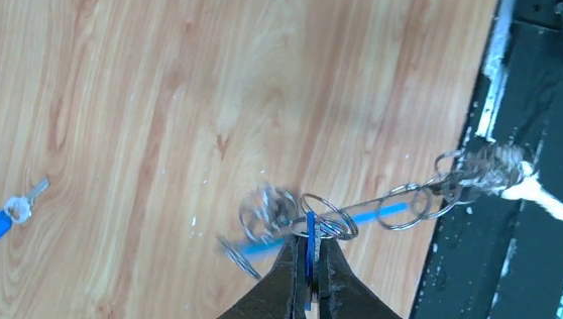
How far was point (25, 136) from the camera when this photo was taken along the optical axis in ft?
1.43

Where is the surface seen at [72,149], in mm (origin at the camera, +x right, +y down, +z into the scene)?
(-196, -8, 428)

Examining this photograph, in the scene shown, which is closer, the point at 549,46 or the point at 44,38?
the point at 549,46

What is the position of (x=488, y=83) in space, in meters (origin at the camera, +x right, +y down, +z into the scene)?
(0.180, -0.066, 0.370)

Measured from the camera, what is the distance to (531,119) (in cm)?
36.0

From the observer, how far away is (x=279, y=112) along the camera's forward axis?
15.66 inches

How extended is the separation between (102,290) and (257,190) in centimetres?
17.8

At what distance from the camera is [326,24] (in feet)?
1.29

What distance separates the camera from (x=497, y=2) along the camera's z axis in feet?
1.22

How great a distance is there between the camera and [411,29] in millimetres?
382

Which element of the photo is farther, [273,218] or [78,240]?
[78,240]

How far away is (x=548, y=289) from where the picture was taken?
1.149 feet

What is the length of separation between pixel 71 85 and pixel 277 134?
0.20 meters

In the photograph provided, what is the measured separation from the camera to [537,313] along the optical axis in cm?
35.1

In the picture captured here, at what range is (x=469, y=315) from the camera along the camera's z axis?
1.186 ft

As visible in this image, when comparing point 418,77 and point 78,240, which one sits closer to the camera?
point 418,77

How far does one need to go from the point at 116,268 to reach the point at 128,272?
12mm

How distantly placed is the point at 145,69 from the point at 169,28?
0.04m

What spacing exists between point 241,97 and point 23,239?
0.828 feet

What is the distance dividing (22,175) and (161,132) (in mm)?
144

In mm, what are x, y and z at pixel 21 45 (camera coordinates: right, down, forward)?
(-244, -106, 439)
